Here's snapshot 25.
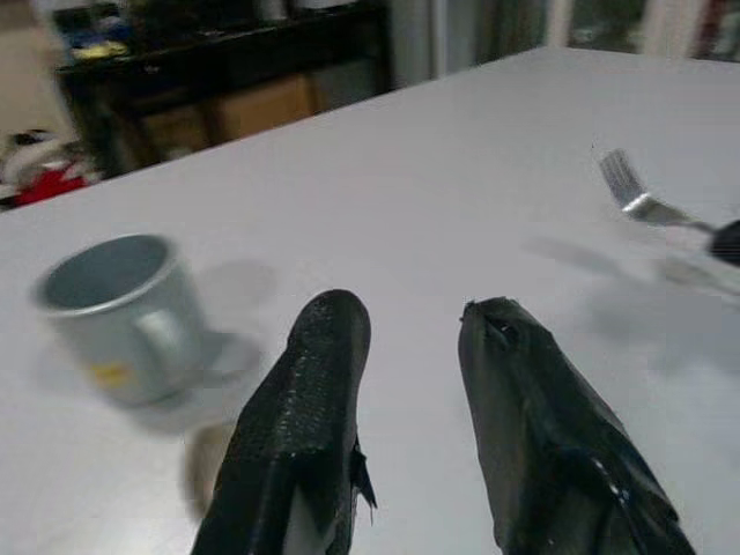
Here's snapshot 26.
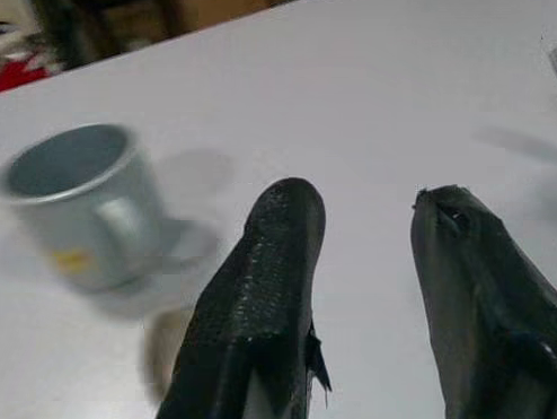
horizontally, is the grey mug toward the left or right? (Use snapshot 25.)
Left
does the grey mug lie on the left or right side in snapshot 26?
Left
